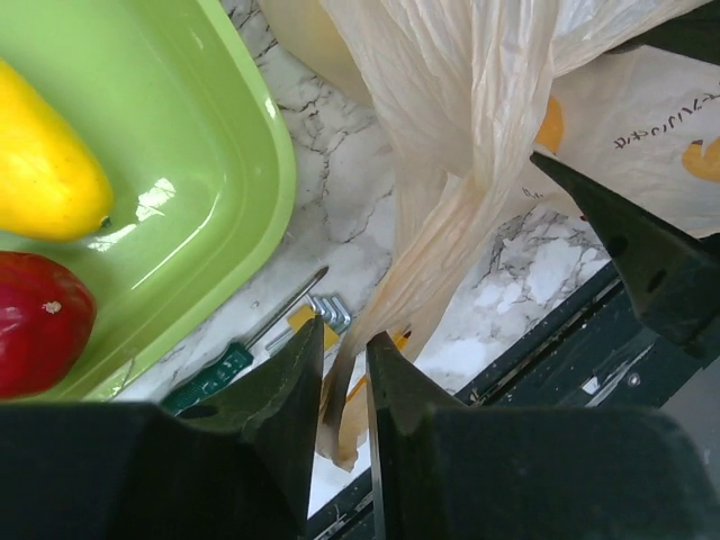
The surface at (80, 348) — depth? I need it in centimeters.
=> 21.7 centimeters
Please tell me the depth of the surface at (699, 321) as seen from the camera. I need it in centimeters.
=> 10.7 centimeters
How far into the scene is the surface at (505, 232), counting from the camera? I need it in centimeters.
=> 33.7 centimeters
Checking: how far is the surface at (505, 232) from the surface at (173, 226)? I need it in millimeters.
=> 235 millimeters
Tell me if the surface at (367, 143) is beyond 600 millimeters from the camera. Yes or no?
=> No
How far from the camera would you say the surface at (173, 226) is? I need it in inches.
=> 10.5 inches
